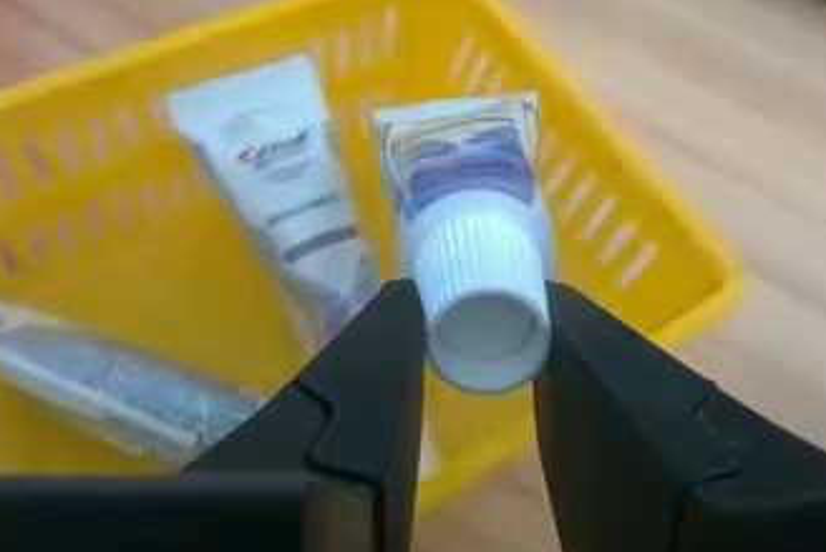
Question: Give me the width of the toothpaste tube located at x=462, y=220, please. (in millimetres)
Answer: It's about 19 mm across.

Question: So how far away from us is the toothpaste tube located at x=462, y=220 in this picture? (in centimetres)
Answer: Roughly 10.4 cm from the viewpoint.

